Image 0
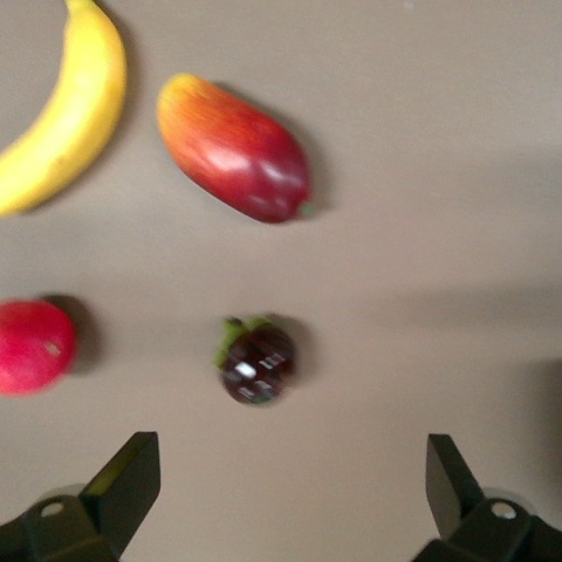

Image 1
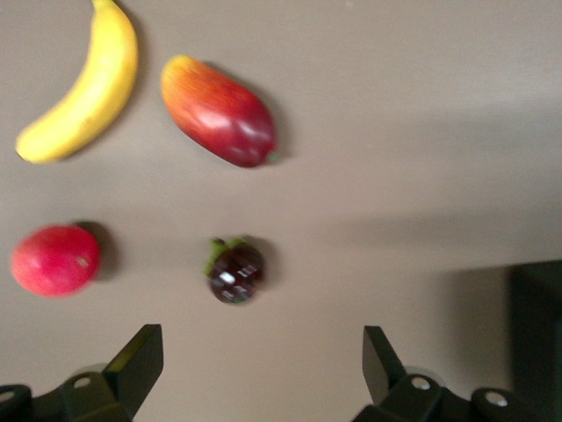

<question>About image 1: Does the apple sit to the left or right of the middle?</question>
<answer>Left</answer>
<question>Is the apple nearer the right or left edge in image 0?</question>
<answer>Left</answer>
